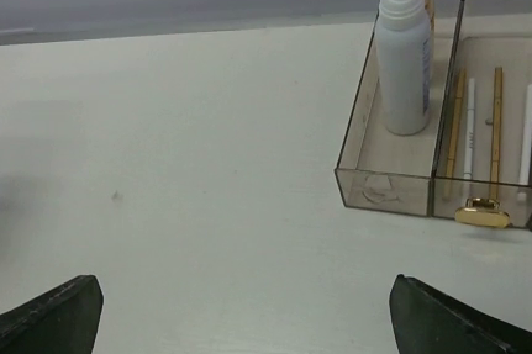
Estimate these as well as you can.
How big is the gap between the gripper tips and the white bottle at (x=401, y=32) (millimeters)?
Roughly 307 mm.
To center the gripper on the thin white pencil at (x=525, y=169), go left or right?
Right.
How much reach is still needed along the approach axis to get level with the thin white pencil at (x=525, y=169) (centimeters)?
Roughly 23.0 cm.
